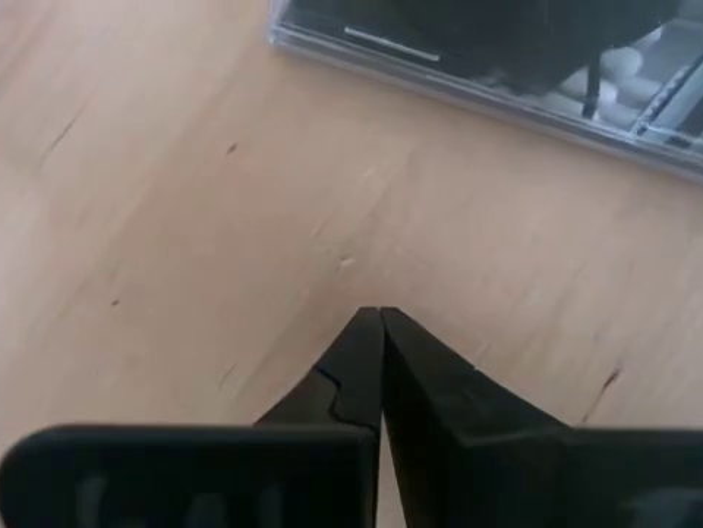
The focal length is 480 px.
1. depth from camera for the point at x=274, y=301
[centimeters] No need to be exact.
I'd estimate 9 cm.
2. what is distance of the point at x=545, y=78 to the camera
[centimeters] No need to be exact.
Around 9 cm.
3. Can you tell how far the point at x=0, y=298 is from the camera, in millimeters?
95 mm from the camera.
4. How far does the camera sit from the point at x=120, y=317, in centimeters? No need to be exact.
9 cm, roughly.
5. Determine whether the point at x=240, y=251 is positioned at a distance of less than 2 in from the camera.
no
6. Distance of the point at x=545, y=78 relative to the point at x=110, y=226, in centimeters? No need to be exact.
Straight line: 9 cm.
